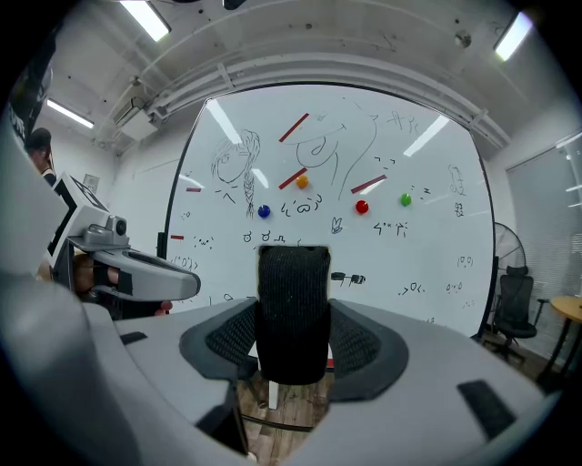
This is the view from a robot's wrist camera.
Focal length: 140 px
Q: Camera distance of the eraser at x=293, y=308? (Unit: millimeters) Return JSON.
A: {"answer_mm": 92}
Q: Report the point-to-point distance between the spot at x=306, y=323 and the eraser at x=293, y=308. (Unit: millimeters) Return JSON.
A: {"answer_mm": 15}
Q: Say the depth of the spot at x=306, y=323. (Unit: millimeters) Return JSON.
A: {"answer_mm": 90}
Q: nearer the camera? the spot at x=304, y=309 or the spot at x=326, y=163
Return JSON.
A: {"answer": "spot at x=304, y=309"}
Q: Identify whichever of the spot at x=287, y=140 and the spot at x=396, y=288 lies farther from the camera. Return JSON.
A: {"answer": "spot at x=287, y=140"}
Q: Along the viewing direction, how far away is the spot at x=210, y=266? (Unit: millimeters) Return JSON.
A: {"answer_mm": 326}
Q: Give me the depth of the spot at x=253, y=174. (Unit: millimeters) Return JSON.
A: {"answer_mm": 332}
